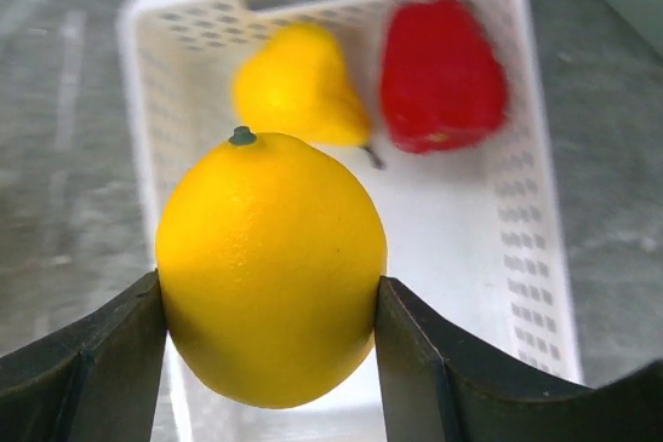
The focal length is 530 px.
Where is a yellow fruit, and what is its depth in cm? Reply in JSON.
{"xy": [270, 241], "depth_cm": 12.2}
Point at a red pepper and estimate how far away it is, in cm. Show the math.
Position in the image: (443, 78)
Edge pixels: (429, 3), (451, 149)
Size in pixels = sqrt((451 - 429)**2 + (149 - 3)**2) = 148 px
Actual size ~ 8.5 cm
Distance = focal length * actual size / size in pixels = 530 * 8.5 / 148 = 30.4 cm
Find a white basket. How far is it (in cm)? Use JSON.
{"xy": [467, 204], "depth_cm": 34.7}
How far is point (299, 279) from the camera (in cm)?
12.4
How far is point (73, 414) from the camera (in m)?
0.077
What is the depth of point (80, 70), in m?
0.369
